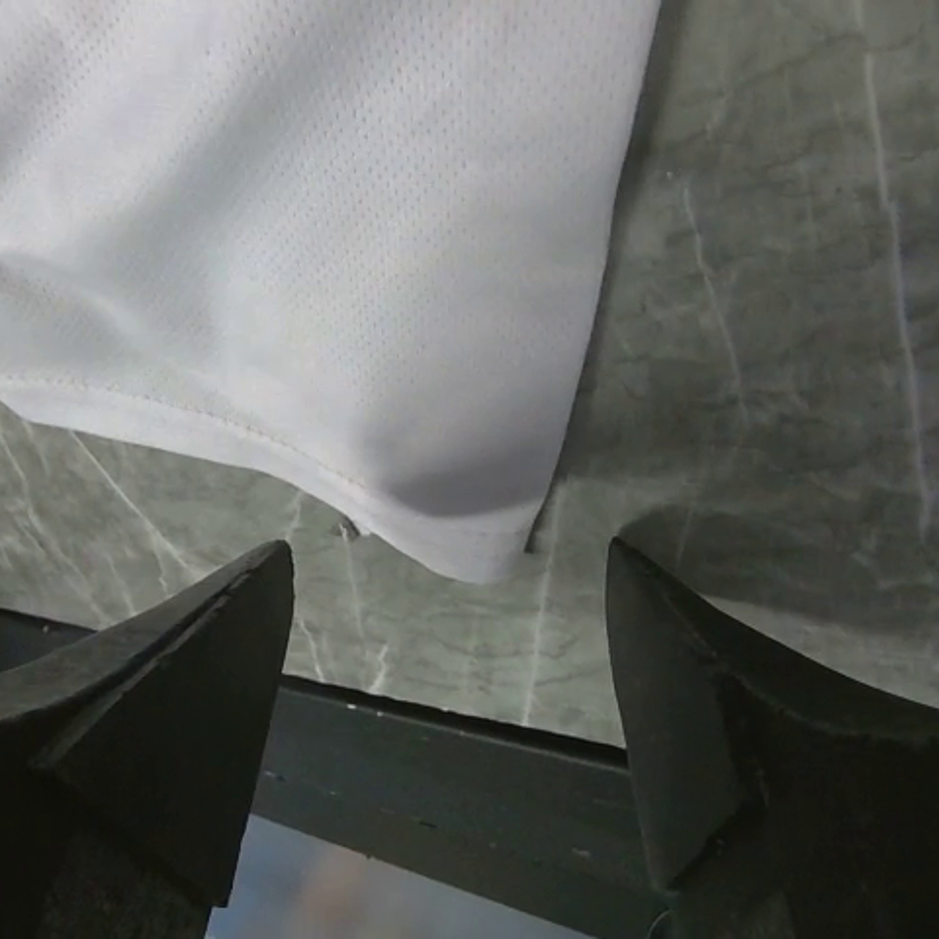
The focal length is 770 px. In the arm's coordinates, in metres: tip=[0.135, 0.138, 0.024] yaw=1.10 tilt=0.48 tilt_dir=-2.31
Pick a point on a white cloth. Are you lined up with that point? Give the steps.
White cloth: at (286, 239)
Where the gripper would land: (476, 517)
Offset right in the picture ~ -0.034 m
Offset up in the picture ~ 0.056 m
Picture right, in the arm's axes = (cos(yaw), sin(yaw)) = (cos(1.10), sin(1.10)) = (0.454, 0.891)
Picture up, in the arm's axes = (-sin(yaw), cos(yaw)) = (-0.891, 0.454)
Move = offset right * picture right + offset up * picture up = -0.034 * (0.454, 0.891) + 0.056 * (-0.891, 0.454) = (-0.065, -0.005) m
New position = tip + move = (0.135, 0.138) + (-0.065, -0.005) = (0.070, 0.133) m
Length of the move = sqrt((-0.065)**2 + (-0.005)**2) = 0.065 m
Lined up (within 0.02 m)? 0.065 >= 0.02, so no
